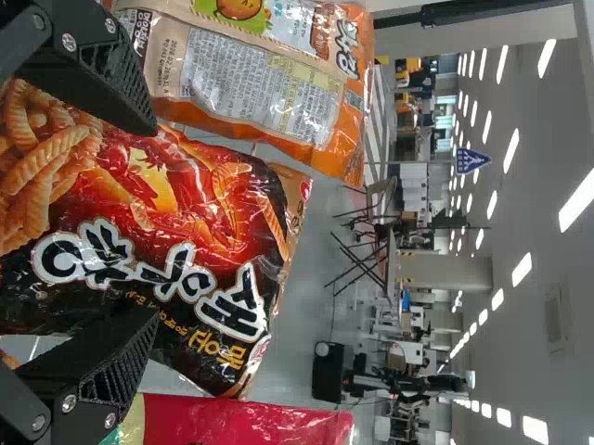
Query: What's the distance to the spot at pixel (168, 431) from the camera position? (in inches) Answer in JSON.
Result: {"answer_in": 7.9}
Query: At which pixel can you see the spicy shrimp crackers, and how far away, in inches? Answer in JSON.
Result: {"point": [177, 205], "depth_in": 8.1}
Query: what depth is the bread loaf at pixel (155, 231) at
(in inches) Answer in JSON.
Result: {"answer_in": null}
